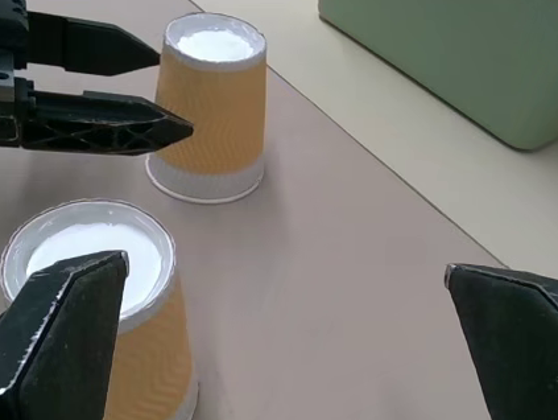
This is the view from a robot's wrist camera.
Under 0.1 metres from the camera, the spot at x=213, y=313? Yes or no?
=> no
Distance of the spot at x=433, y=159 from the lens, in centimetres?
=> Approximately 37.5 centimetres.
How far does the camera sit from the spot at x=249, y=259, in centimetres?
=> About 27.8 centimetres from the camera.
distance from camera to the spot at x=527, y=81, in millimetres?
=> Its depth is about 349 millimetres.
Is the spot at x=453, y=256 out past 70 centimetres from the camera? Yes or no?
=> no
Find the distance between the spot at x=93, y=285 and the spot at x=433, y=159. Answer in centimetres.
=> approx 32.9 centimetres
